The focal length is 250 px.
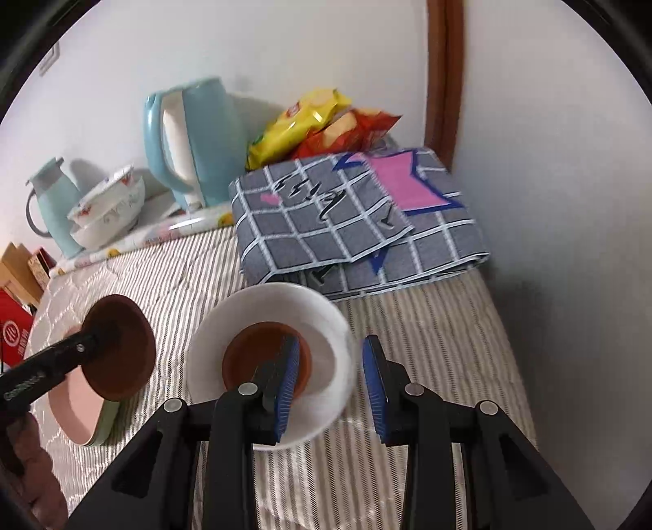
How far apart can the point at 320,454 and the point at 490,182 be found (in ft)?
1.47

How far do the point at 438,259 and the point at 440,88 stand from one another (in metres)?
0.36

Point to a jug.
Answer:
(53,204)

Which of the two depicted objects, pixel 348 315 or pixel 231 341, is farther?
pixel 348 315

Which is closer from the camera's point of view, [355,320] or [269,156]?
[355,320]

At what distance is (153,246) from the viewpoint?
33.1 centimetres

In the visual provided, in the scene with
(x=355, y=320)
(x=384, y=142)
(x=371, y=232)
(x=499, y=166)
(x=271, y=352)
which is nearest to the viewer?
(x=271, y=352)

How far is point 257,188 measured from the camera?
27.7 cm

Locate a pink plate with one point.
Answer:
(71, 412)

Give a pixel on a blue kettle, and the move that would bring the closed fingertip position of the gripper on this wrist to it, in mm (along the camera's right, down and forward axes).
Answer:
(196,139), offset (-186, -227, 141)

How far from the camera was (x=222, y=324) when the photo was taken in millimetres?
183

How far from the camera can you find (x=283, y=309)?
196 millimetres

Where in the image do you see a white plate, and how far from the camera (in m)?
(326, 318), 0.181 m

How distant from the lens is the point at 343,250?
25.1cm

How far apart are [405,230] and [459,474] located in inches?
9.48

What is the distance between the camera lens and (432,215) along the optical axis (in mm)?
252

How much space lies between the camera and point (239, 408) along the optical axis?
2.62 inches

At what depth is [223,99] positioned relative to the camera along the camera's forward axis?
0.27 meters

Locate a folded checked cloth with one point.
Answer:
(351, 212)

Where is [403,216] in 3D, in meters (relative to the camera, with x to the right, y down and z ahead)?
(0.078, -0.066, 0.256)

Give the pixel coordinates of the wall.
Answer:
[571,204]

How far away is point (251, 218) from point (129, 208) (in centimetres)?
29.9

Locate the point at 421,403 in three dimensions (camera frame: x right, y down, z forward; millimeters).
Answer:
(29, 40, 70)
